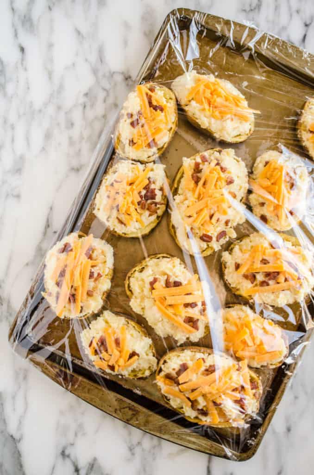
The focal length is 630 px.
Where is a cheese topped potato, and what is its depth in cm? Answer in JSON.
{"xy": [208, 200], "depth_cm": 63.8}
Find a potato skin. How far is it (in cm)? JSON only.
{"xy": [208, 352], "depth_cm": 64.8}
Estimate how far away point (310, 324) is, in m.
0.651
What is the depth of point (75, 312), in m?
0.651
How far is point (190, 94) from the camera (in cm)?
66.1
